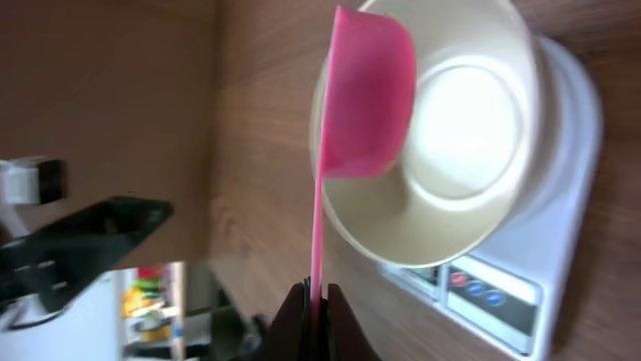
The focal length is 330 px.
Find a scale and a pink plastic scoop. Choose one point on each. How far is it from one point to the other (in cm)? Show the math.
Scale: pixel (495, 290), depth ≈ 22.6 cm
Pink plastic scoop: pixel (371, 90), depth ≈ 11.1 cm
Difference in the image plane ≈ 15.1 cm
Depth difference = 22.6 − 11.1 = 11.5 cm
Total distance = √(difference in the image plane² + depth difference²) = √(15.1² + 11.5²) = 19.0 cm
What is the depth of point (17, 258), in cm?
25.3
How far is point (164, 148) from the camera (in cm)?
86.1
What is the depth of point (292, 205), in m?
0.513
